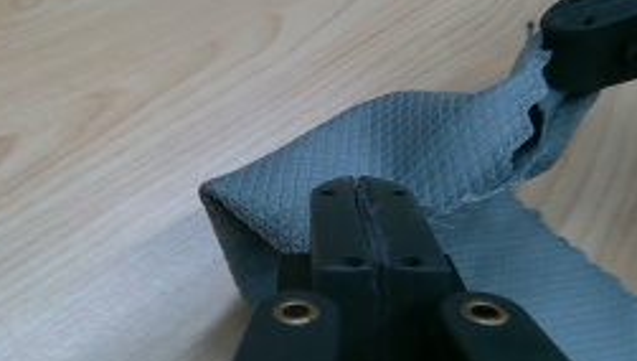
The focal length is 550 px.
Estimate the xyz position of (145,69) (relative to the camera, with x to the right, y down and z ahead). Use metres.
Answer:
(-0.064, -0.041, 0.202)

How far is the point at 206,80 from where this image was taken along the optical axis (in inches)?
8.11

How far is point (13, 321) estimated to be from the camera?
14.1cm

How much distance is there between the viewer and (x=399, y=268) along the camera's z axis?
3.01 inches

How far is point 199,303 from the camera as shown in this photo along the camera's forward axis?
0.512ft

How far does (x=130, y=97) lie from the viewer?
19.2cm

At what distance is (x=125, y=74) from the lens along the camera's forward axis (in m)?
0.198

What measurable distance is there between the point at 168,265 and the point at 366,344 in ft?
0.322

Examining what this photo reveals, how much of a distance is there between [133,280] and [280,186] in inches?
2.66

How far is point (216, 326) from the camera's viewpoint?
0.153 m

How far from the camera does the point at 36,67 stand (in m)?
0.190

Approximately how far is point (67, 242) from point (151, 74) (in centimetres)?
7.3

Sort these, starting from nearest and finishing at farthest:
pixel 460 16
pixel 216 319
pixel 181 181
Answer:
1. pixel 216 319
2. pixel 181 181
3. pixel 460 16

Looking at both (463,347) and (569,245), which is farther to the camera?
(569,245)

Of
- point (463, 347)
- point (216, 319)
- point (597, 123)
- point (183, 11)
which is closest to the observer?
point (463, 347)

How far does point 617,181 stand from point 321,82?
0.421ft

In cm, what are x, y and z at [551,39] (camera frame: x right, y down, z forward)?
(6.5, -3.9, 15.6)

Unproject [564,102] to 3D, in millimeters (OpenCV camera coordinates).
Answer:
(71, -22, 161)

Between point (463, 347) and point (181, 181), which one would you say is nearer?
point (463, 347)

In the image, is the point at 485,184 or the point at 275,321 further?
the point at 485,184

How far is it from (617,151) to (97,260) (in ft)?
0.699

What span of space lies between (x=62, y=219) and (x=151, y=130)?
0.141ft

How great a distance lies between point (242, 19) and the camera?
231 mm
